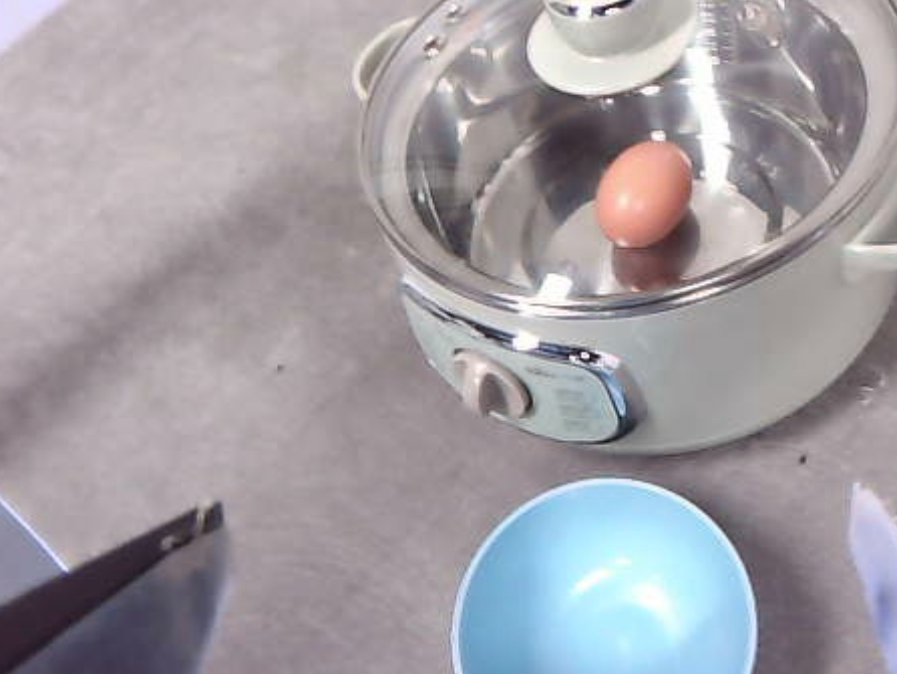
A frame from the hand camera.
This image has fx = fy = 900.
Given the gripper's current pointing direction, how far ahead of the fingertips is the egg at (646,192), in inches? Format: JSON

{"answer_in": 12.3}

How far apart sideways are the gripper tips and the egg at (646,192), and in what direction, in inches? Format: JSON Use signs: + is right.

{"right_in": 1.8}

